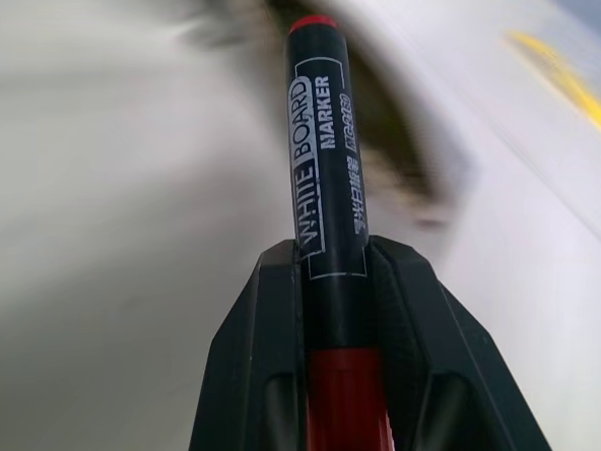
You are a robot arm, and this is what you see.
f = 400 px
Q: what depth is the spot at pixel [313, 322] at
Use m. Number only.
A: 0.079
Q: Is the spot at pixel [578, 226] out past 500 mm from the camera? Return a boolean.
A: false
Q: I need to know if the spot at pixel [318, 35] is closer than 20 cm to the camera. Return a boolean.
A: true
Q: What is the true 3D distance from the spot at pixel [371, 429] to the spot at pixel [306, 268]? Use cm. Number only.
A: 3.3
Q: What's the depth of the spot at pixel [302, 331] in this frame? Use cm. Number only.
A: 6.7
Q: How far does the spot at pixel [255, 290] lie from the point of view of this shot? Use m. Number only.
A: 0.072
